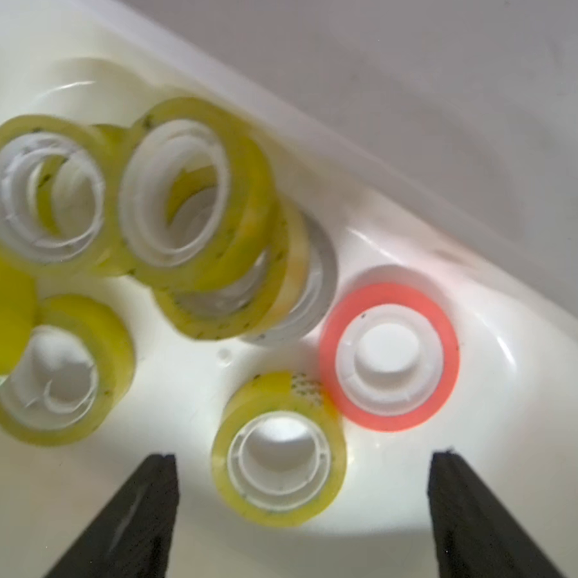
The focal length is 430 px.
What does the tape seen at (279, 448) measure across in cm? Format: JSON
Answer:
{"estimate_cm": 4.9}
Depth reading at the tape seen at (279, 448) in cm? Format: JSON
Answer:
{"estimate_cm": 17.0}
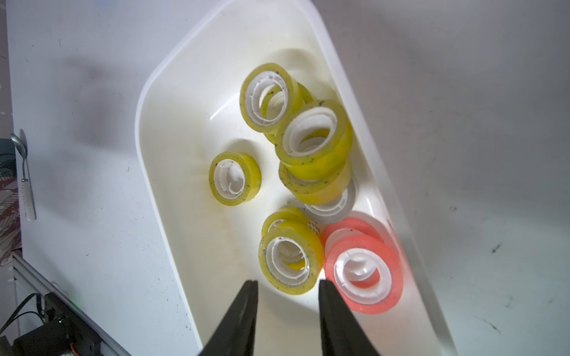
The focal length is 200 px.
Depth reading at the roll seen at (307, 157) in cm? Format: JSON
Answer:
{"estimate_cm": 11.9}
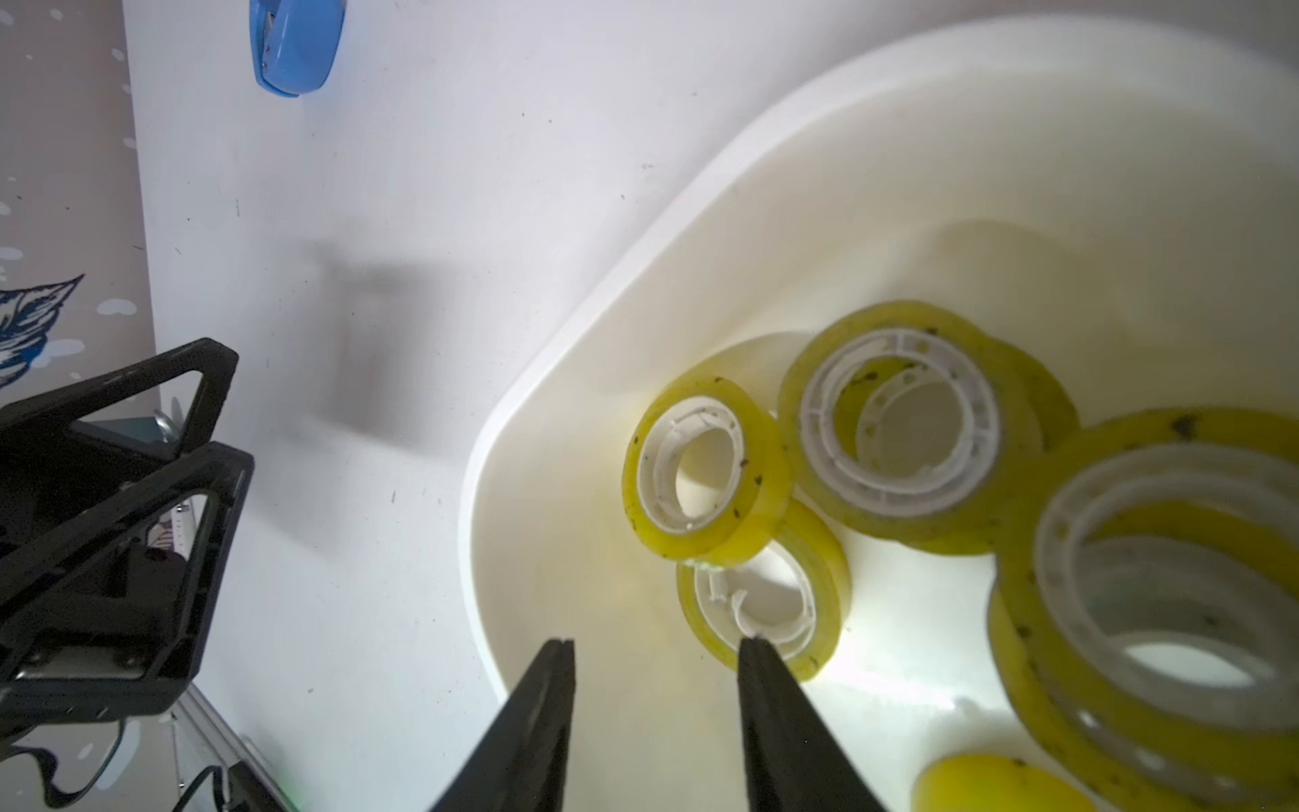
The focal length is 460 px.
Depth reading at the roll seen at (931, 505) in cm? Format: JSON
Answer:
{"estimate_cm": 9.1}
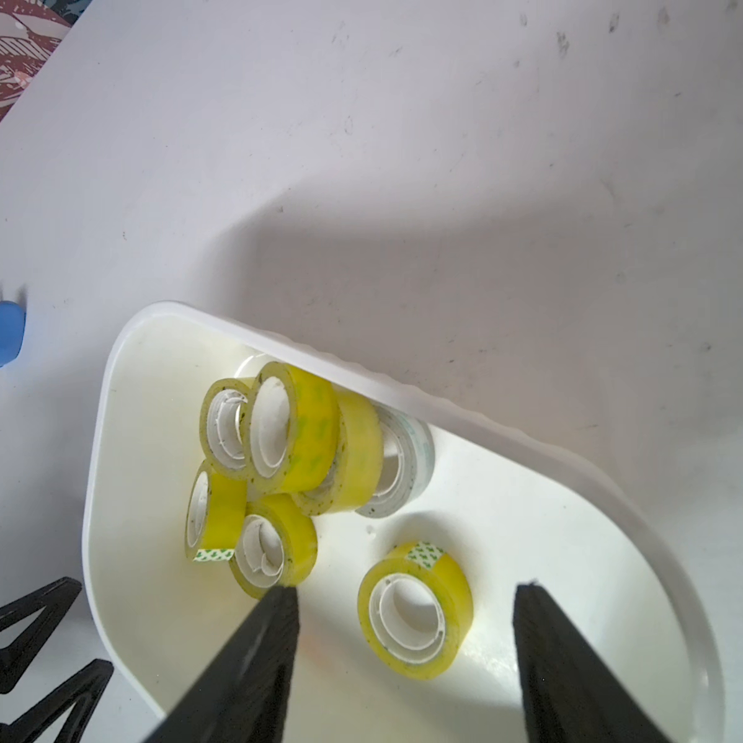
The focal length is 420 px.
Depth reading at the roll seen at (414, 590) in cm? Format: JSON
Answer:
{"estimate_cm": 18.6}
